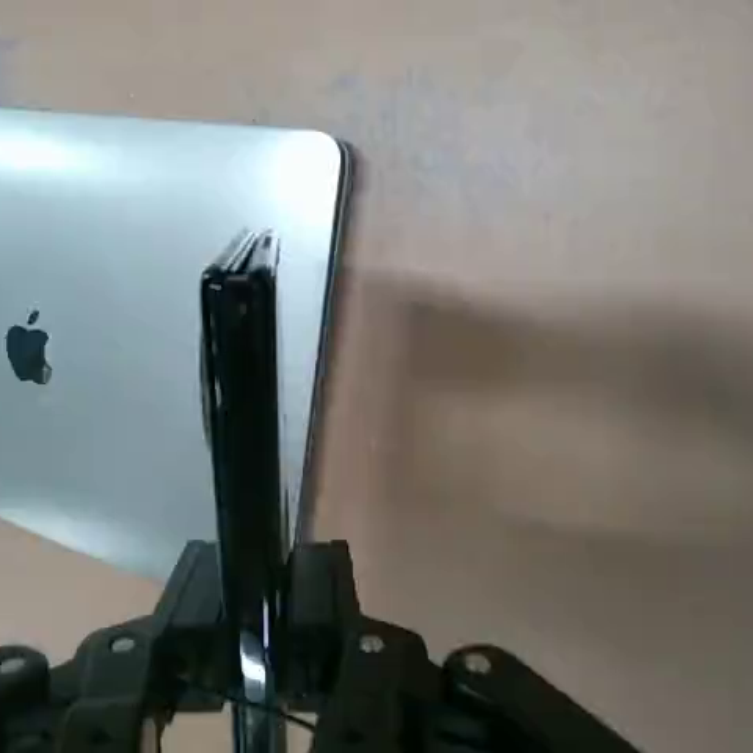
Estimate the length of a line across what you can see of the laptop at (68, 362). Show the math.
Real span ~ 21.1 cm
Endpoints: (55, 540), (88, 115)
Apparent span = sqrt((88 - 55)**2 + (540 - 115)**2) = 426 px
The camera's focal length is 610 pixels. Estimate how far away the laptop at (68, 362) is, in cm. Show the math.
Depth = focal length * real span / apparent span = 610 * 21.1 / 426 = 30.2 cm
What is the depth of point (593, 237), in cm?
19.7
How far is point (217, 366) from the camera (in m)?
0.094
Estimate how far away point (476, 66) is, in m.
0.201
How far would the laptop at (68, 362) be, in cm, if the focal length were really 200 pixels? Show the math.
Depth = focal length * real span / apparent span = 200 * 21.1 / 426 = 9.9 cm
